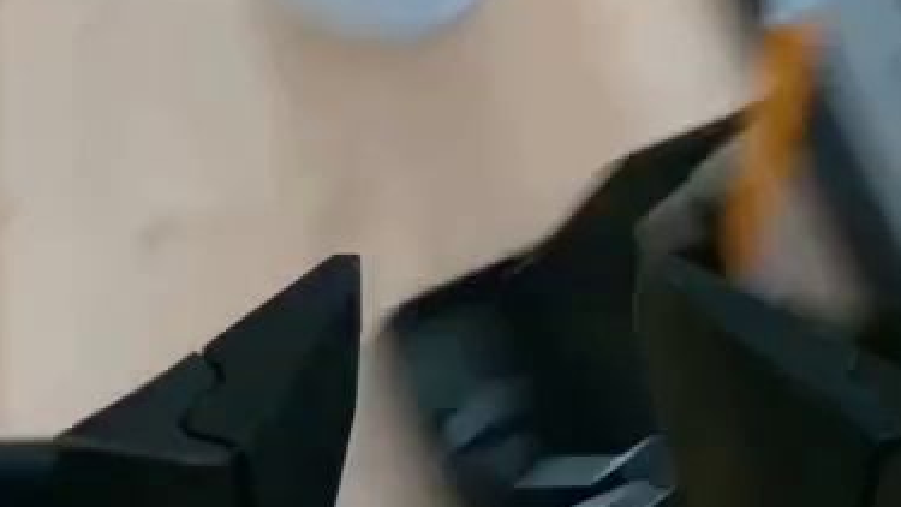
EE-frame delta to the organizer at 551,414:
2.8 centimeters to the right, then 9.9 centimeters down, then 9.4 centimeters forward
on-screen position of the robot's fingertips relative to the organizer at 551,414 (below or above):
above
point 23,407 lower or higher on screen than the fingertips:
lower
